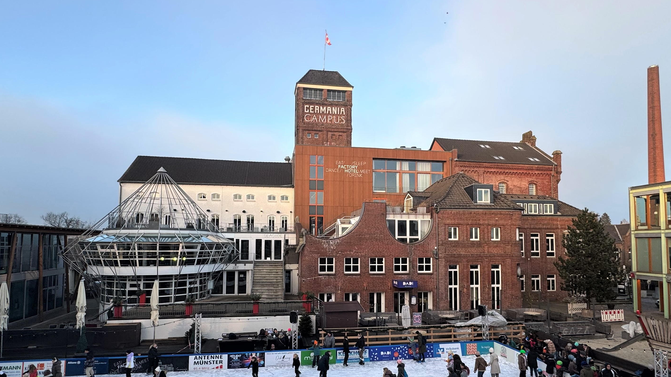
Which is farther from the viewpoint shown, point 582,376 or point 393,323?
point 393,323

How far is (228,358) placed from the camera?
2388cm

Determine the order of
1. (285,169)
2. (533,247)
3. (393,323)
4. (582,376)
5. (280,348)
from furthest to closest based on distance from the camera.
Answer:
1. (285,169)
2. (533,247)
3. (393,323)
4. (280,348)
5. (582,376)

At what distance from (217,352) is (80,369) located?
6.84m

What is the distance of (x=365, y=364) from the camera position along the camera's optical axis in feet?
83.8

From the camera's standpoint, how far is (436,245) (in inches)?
1548

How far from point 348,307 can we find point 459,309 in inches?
528

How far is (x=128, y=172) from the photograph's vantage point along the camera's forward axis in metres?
53.3

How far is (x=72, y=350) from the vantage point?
2545 cm

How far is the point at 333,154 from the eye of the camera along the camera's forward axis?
5431 centimetres

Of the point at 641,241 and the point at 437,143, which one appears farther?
the point at 437,143

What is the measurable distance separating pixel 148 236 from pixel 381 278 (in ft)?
61.1

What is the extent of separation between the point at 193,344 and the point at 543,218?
36.6m

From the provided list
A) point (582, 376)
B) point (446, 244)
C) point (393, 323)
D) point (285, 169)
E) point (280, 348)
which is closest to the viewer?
point (582, 376)

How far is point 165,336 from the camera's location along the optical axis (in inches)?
1141

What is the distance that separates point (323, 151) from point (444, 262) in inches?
832

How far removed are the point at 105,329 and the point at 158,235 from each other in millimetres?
7790

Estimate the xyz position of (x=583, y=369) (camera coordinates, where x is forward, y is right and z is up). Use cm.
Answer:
(1966, 996, -730)

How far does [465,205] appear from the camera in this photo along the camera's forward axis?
40196mm

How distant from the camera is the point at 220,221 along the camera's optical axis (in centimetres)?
5371

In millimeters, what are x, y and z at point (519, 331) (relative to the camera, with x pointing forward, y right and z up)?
(30105, 11475, -8976)

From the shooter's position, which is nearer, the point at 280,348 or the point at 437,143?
the point at 280,348

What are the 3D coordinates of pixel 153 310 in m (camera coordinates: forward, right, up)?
(25.76, -10.34, -6.95)
